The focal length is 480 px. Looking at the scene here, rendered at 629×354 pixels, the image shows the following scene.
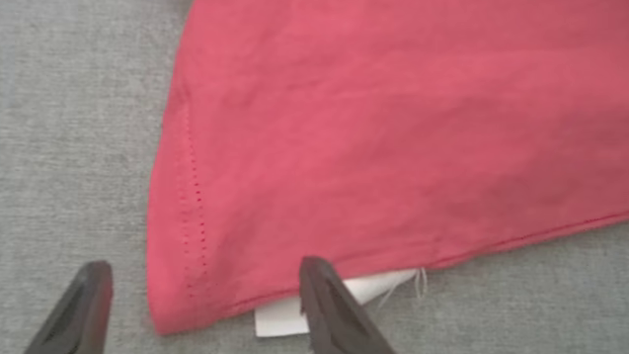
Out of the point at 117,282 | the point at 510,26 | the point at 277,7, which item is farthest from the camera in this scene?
the point at 510,26

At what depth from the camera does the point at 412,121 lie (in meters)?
0.156

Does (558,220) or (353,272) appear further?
(558,220)

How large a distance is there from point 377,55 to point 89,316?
117 millimetres

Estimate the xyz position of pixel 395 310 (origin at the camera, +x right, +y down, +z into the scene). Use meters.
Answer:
(0.024, 0.040, 0.149)

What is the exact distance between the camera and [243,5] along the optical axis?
0.152m

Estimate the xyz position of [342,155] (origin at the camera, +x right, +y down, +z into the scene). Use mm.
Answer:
(7, -6, 147)

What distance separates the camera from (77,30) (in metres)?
0.174

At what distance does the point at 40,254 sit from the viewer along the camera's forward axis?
0.130 metres

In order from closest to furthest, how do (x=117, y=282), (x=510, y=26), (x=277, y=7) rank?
(x=117, y=282) → (x=277, y=7) → (x=510, y=26)

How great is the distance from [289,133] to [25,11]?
119mm

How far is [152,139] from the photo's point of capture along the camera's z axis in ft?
0.514

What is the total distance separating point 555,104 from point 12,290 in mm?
173

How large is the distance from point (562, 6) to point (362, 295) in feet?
0.389

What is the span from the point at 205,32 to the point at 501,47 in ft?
0.309

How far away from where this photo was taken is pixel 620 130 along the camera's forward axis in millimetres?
173

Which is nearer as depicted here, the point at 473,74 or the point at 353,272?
the point at 353,272

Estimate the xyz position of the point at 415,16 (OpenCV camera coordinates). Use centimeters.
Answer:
(3.0, -5.0, 16.9)

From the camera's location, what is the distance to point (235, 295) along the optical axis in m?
0.132

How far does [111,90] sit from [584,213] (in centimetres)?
15.9

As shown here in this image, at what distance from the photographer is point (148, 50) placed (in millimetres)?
175

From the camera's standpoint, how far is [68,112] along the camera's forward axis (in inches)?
6.09

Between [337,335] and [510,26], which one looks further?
[510,26]
